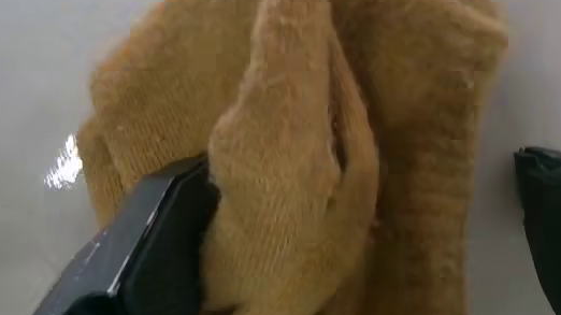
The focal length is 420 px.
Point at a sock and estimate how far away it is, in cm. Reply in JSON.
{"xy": [314, 133], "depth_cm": 6.9}
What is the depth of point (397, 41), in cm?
8.4
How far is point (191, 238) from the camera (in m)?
0.075
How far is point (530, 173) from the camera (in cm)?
8.5
